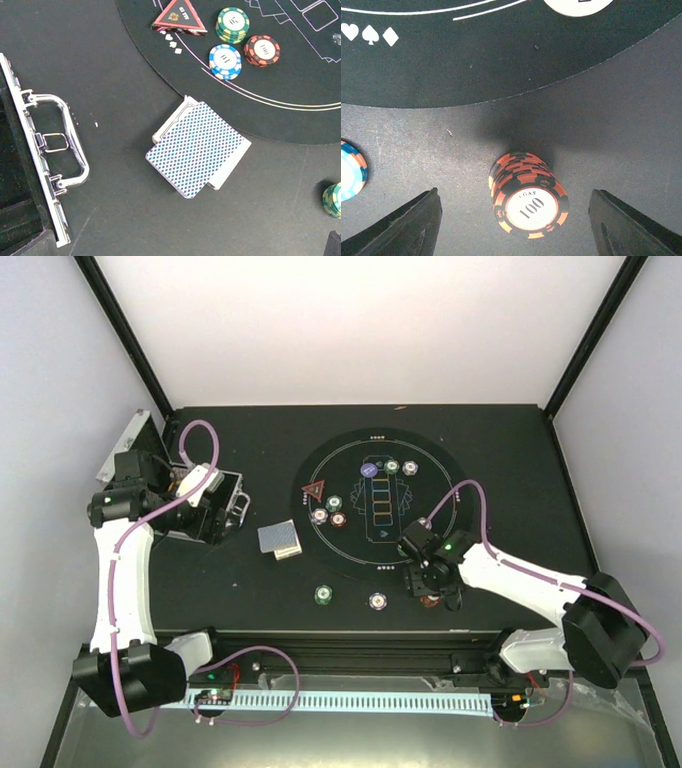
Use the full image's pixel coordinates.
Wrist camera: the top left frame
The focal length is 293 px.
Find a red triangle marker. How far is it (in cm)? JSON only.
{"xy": [179, 13], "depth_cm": 36.0}
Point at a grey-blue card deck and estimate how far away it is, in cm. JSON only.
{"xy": [197, 147], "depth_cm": 29.8}
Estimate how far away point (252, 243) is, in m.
0.321
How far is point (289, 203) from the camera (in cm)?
33.7
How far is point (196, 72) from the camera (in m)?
0.356
